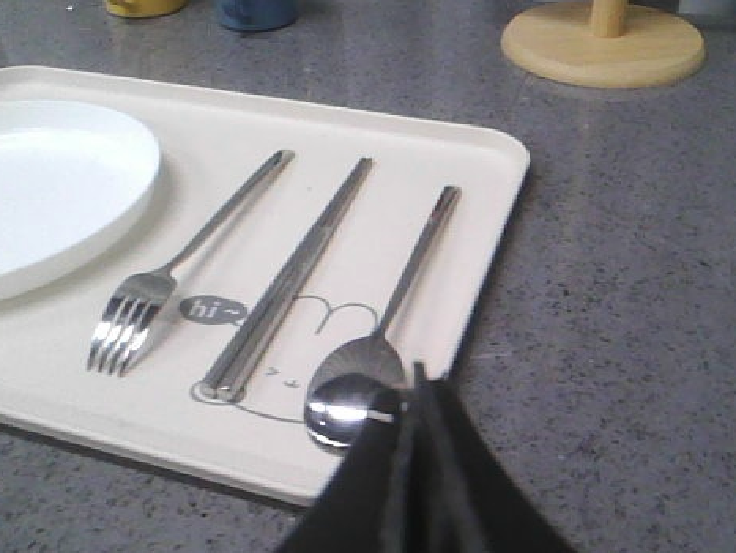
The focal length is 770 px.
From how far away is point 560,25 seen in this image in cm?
57.9

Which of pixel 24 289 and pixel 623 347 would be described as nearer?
pixel 623 347

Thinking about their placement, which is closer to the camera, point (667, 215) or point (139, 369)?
point (139, 369)

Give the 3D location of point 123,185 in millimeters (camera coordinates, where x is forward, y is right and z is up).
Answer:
(424, -132, 50)

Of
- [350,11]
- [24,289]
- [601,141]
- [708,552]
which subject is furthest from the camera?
[350,11]

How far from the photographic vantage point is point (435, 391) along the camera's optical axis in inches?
4.42

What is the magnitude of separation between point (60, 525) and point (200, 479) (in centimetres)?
4.6

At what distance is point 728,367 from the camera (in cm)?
31.0

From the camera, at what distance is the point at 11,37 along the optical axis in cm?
61.7

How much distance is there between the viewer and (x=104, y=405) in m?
0.31

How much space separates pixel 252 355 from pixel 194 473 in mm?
58

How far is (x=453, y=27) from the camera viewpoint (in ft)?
2.01

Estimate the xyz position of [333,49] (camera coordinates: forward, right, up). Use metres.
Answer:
(0.585, -0.026, 0.173)

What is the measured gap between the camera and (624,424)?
0.950 ft

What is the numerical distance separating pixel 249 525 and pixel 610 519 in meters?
0.12

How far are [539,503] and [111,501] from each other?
145 mm

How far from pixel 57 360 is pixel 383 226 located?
162mm

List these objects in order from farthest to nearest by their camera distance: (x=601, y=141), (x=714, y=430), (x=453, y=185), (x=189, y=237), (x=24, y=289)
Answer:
(x=601, y=141)
(x=453, y=185)
(x=189, y=237)
(x=24, y=289)
(x=714, y=430)

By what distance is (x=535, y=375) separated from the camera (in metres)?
0.31

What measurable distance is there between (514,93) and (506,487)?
462 millimetres

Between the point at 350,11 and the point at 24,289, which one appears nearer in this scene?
the point at 24,289

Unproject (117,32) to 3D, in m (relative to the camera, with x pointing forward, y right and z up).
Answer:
(0.621, -0.199, 0.195)

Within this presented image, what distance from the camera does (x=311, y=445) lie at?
288mm
